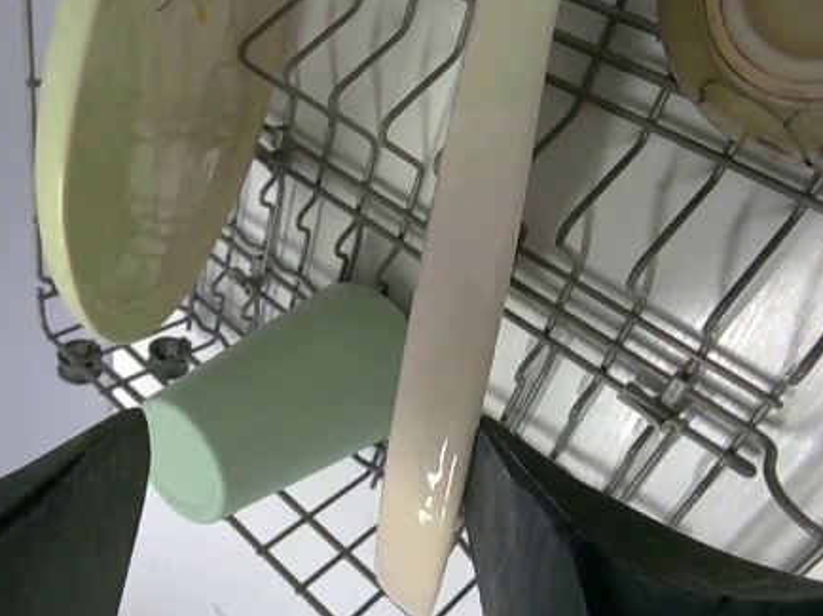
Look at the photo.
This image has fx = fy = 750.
For alignment with the bowl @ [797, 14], what lateral step should the arm take, in centimeters?
Right by 11.5 cm
For alignment with the cup, what lateral step should the arm take, in centimeters?
Left by 1.8 cm
For alignment with the edge-on plate @ [475, 270], what lateral step should the arm take, in centimeters?
Right by 3.0 cm
For alignment with the sprig plate @ [152, 99], what lateral step should the arm take, in centimeters?
Left by 5.9 cm
Tell me the distance from the viewpoint to the bowl. Report lengths in centimeters.
17.3 cm
